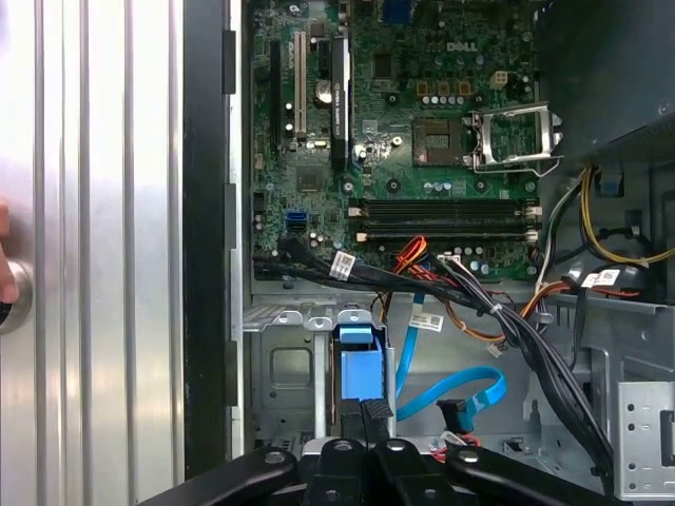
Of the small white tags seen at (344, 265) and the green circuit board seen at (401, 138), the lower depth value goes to the small white tags.
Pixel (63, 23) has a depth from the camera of thirty-seven centimetres.
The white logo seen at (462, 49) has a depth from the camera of thirty-six centimetres.
